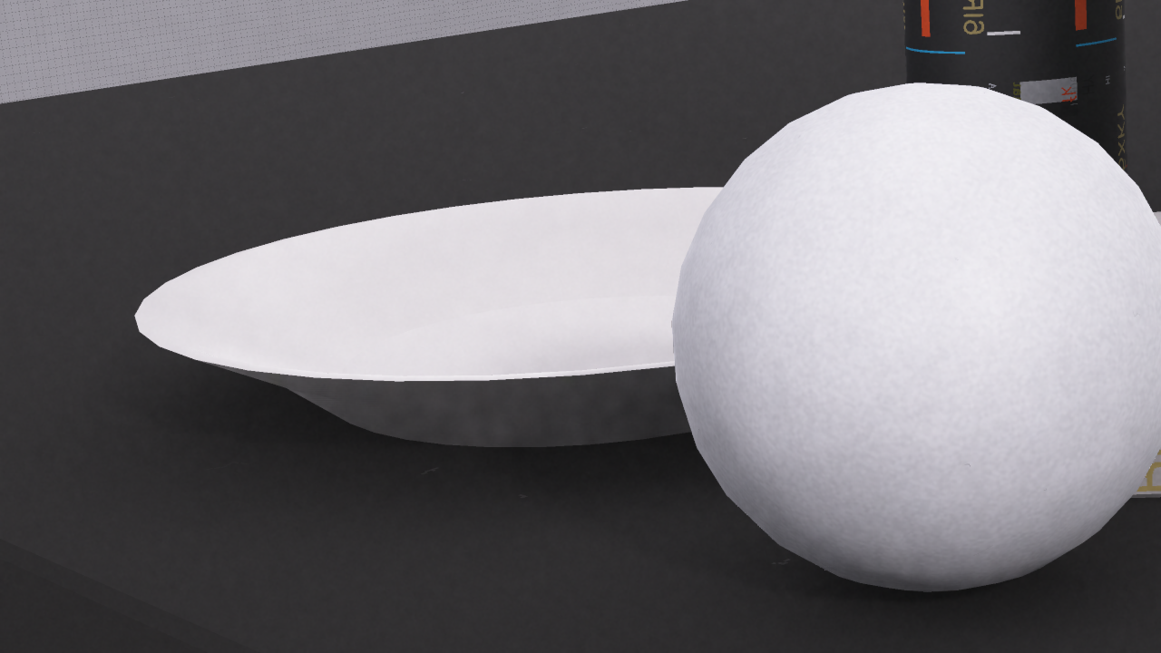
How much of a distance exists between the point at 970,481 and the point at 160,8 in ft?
9.440

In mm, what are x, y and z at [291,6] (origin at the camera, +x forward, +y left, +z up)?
(3199, 448, 495)

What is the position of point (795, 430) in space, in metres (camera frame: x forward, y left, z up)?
(0.248, -0.026, -0.012)

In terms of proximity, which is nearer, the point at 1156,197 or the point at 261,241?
the point at 1156,197

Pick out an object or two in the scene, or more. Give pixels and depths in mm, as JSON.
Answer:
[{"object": "ball", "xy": [925, 337], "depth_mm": 240}]

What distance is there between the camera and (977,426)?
241 millimetres

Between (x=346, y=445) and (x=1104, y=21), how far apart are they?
20.7cm

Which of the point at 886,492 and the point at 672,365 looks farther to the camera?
the point at 672,365

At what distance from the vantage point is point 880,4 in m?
1.161

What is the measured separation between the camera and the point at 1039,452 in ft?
0.800

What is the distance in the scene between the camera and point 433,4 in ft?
11.286

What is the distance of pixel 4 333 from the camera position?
48.2cm

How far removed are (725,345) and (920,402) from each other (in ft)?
0.086

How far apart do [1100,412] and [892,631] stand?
0.132 ft

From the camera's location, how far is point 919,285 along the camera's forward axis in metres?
0.241

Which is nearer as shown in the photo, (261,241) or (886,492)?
(886,492)

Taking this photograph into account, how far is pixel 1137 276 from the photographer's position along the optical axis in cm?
24.8

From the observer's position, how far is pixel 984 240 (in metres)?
0.241
